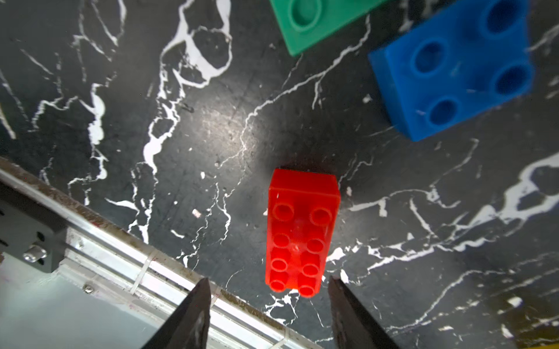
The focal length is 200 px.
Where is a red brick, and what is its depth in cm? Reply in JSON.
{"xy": [302, 233], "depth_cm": 9.0}
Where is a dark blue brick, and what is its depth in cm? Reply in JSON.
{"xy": [453, 69], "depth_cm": 6.0}
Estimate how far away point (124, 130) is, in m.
0.11
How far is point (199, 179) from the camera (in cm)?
11.4
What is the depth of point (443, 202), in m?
0.10
